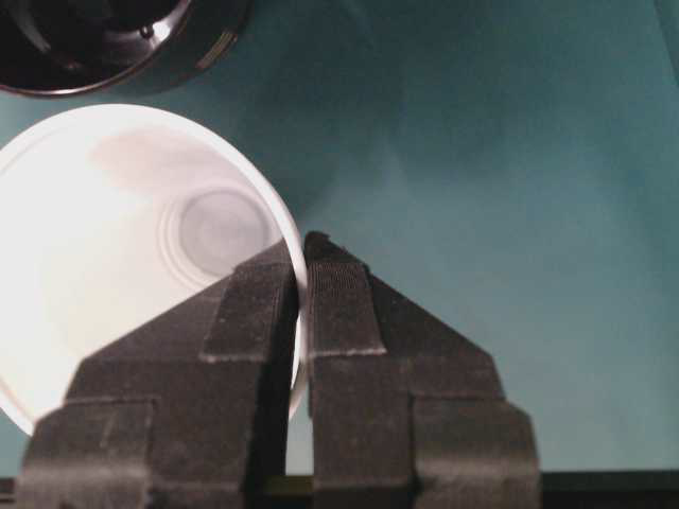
<question>How long would a straight line from the spot at pixel column 68, row 67 to the cup holder at column 97, row 44 be?</question>
<answer>13 millimetres</answer>
<question>How far back from the lens is the cup holder at column 97, row 44?</question>
<answer>194 millimetres</answer>
<question>How far does the spot at pixel column 239, row 417 lie from the point of view of this shot?</question>
<answer>86 millimetres</answer>
<question>I want the one farther from the camera, the spot at pixel column 68, row 67 or the spot at pixel column 510, row 370.</question>
<answer>The spot at pixel column 510, row 370</answer>
<question>Taking 400 millimetres as the threshold, is the spot at pixel column 582, row 298 beyond it from the camera? True or false?</question>
<answer>False</answer>
<question>Does the spot at pixel column 504, row 369 fall at a range of less than 140 millimetres from the camera? True or false?</question>
<answer>False</answer>
